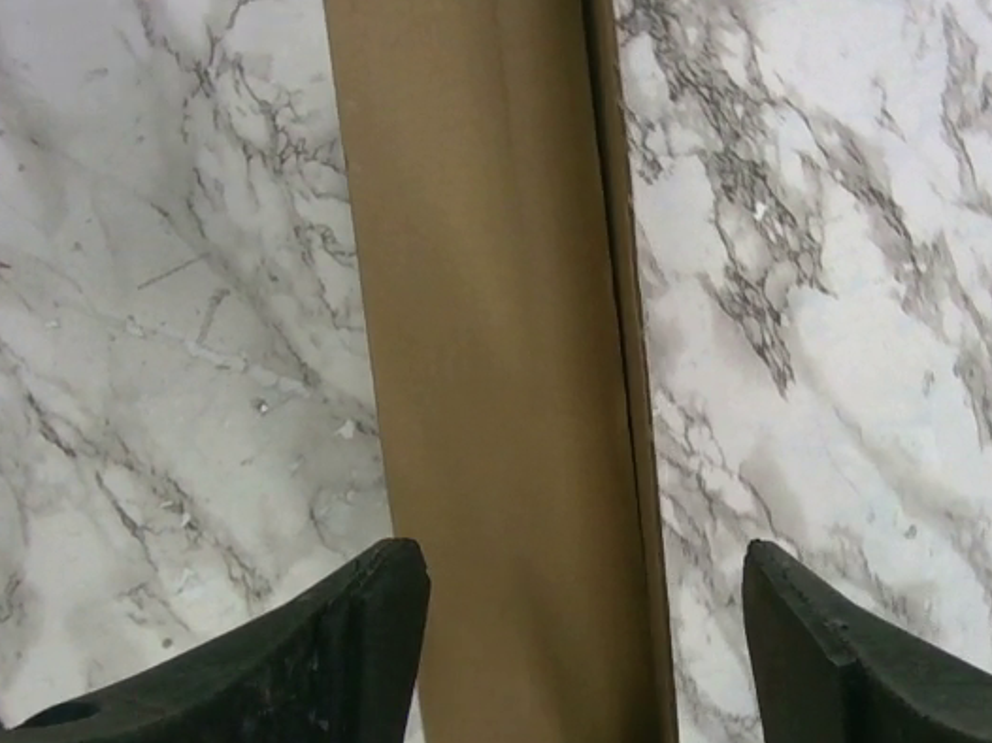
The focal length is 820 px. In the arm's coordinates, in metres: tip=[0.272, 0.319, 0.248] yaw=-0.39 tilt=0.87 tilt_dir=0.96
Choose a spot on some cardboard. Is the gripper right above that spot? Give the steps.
Cardboard: pixel (485, 200)
Where the gripper would land: (537, 524)
Gap right in the image ≈ -0.012 m
Gap up in the image ≈ 0.076 m
Image right, in the arm's axes = (cos(yaw), sin(yaw)) = (cos(-0.39), sin(-0.39)) = (0.925, -0.380)
Image up, in the arm's axes = (-sin(yaw), cos(yaw)) = (0.380, 0.925)
Move = gap right · image right + gap up · image up = -0.012 · (0.925, -0.380) + 0.076 · (0.380, 0.925) = (0.018, 0.075) m
Target = tip + move = (0.272, 0.319) + (0.018, 0.075) = (0.290, 0.394) m
Distance to move = √(0.018² + 0.075²) = 0.077 m
Lined up (within 0.02 m)? 0.077 ≥ 0.02, so no
